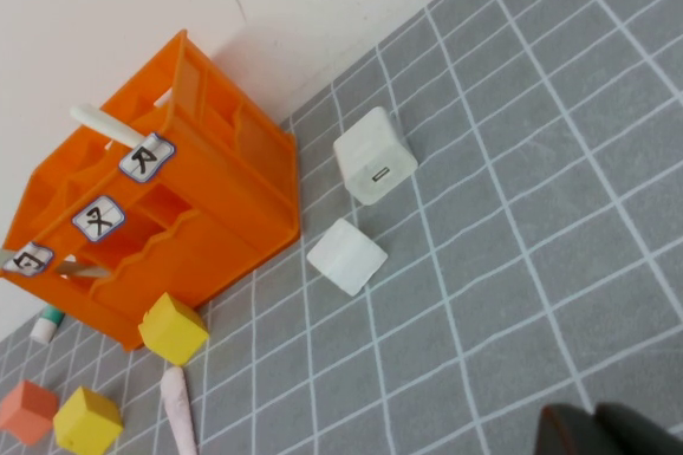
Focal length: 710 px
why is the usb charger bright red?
it's not red, it's white
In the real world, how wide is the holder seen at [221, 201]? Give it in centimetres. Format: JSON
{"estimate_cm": 22.8}
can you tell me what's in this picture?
an orange container with labels on it sits against a white wall on a grey gridded surface, with a white usb charger, some small colored blocks and a few other small items around it.
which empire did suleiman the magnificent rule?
he ruled the ottoman empire.
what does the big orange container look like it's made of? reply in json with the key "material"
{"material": "plastic"}
